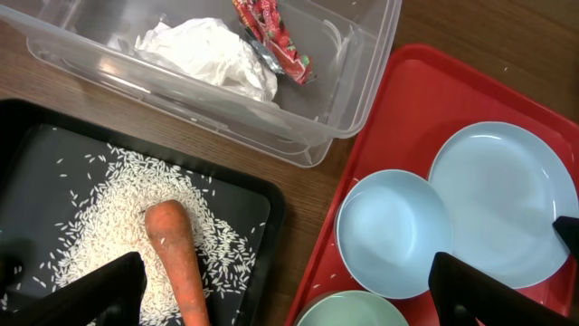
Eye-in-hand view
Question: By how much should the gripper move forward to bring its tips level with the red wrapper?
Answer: 29 cm.

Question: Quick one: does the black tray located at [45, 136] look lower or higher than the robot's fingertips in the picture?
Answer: Higher.

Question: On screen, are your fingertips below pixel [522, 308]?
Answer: No.

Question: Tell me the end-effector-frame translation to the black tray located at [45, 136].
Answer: Left 24 cm; down 3 cm; forward 19 cm.

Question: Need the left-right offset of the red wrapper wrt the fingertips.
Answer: Left 3 cm.

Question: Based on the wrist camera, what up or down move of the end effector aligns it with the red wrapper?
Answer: Up 8 cm.

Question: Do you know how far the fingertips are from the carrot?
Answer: 19 cm.

